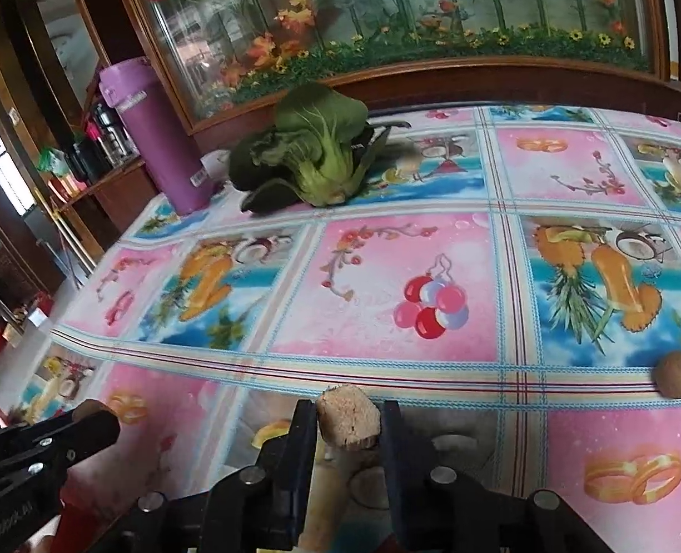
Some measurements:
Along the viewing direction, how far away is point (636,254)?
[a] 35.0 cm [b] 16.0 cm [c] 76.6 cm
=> [b] 16.0 cm
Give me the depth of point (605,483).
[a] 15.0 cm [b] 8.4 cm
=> [b] 8.4 cm
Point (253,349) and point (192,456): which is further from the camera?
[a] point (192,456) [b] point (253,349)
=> [b] point (253,349)
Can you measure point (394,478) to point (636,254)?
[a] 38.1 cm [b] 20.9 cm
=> [b] 20.9 cm
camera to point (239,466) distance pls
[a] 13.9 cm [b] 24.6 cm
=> [a] 13.9 cm
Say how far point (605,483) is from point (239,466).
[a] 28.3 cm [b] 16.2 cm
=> [b] 16.2 cm
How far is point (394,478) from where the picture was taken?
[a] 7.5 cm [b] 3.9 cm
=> [a] 7.5 cm
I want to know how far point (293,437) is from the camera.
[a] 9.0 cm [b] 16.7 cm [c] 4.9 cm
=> [a] 9.0 cm
